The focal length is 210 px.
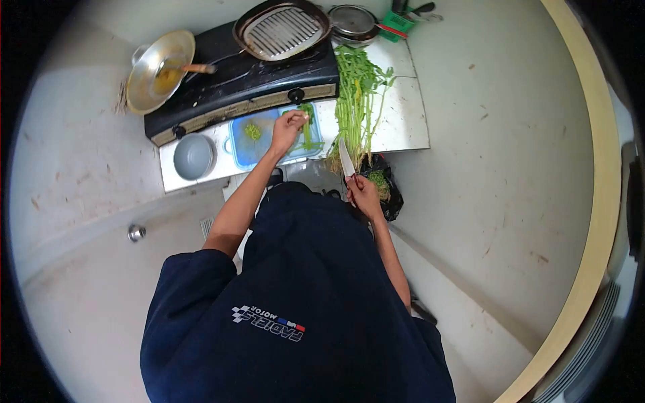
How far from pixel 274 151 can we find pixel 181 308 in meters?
0.407

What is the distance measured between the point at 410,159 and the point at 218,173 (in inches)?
32.88

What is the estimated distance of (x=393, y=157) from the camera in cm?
112.9

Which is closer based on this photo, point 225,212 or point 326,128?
point 225,212

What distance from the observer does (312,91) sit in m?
0.571

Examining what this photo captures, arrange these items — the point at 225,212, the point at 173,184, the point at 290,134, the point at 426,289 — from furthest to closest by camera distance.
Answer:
the point at 426,289
the point at 173,184
the point at 290,134
the point at 225,212

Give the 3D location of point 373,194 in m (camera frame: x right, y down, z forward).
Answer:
(0.126, -0.040, 0.558)

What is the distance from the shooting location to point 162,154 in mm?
625

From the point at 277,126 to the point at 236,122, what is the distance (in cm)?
23.1

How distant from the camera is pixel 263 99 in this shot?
567mm

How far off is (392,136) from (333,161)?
0.242 m

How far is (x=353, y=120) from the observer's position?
674 millimetres

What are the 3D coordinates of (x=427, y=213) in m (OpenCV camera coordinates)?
(0.426, 0.017, 0.812)

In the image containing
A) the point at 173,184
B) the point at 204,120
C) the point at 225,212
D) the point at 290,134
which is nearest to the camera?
the point at 225,212

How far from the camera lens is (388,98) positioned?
0.681m

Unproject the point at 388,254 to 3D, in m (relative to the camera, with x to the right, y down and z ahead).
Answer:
(0.152, 0.112, 0.488)

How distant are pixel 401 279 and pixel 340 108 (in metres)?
0.557

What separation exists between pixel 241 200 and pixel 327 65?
47.3 cm

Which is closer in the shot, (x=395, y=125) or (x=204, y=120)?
(x=204, y=120)

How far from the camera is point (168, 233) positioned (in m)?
0.674

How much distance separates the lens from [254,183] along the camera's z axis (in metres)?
0.434

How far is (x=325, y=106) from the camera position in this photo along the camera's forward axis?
0.663m

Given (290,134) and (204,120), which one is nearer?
(290,134)
